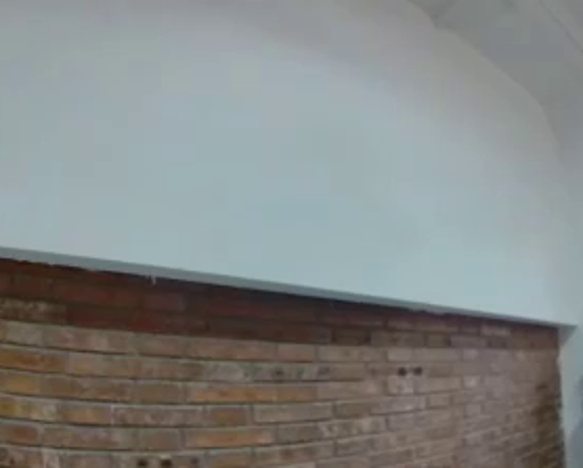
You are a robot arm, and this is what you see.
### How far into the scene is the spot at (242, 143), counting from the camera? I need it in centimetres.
Approx. 93.1 cm

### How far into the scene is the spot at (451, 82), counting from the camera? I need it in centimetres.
Approx. 144.2 cm

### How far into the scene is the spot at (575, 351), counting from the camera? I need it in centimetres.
Approx. 114.3 cm

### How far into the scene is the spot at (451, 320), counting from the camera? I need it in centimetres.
Approx. 108.5 cm

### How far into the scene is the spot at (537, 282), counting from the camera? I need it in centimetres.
Approx. 115.5 cm

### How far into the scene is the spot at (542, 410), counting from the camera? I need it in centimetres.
Approx. 104.8 cm

